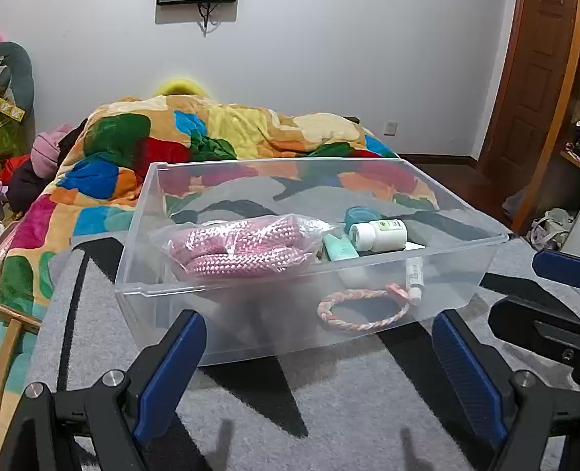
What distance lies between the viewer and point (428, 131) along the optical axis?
202.4cm

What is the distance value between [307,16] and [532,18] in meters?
1.576

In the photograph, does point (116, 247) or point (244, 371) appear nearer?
point (244, 371)

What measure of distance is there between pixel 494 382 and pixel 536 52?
2375 mm

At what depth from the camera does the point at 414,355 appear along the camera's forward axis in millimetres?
192

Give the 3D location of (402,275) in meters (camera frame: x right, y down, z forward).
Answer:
(0.066, 0.024, 0.177)

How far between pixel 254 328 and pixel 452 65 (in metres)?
2.256

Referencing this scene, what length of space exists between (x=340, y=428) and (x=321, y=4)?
5.870 ft

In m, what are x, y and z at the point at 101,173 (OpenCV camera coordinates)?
(-0.387, -0.122, 0.551)

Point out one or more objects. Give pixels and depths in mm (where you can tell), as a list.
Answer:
- wooden door [535, 50]: 1342 mm
- white pill bottle [379, 235]: 270 mm
- clear plastic bin [453, 287]
- colourful quilt [196, 143]: 710 mm
- mint tube [337, 248]: 275 mm
- bagged pink rope [243, 248]

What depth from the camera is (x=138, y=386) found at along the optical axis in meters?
0.066

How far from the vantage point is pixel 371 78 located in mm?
1684

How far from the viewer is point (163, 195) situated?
0.263 meters

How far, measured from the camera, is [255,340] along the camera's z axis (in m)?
0.175

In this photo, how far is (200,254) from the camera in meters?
0.136

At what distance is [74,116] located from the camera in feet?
4.354

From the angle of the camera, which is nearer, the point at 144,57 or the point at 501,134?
the point at 144,57

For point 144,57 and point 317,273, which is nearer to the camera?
point 317,273
